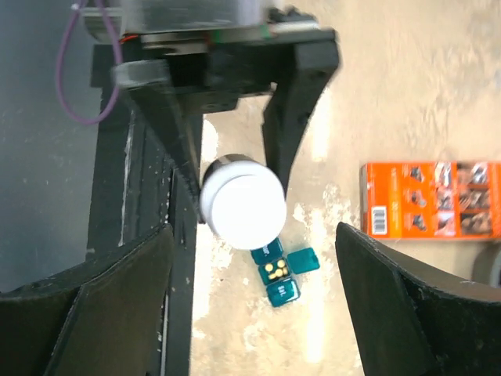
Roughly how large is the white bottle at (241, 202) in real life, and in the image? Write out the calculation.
Physical size ~ 5.4 cm
Opposite edges: (202, 181), (283, 225)
Size in the image = sqrt((283 - 202)**2 + (225 - 181)**2) = 92 px
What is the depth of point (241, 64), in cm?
15.2
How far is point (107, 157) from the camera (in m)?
0.433
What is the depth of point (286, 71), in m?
0.159
